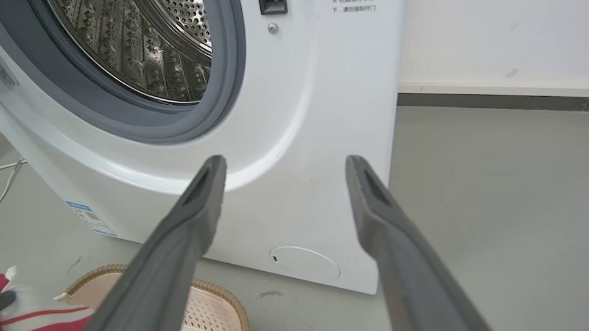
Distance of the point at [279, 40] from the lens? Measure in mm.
255

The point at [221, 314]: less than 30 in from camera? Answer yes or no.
yes

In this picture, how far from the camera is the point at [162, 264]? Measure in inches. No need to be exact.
3

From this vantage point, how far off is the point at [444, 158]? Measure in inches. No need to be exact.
29

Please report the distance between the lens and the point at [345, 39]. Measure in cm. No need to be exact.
22

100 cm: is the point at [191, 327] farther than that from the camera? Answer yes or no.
no

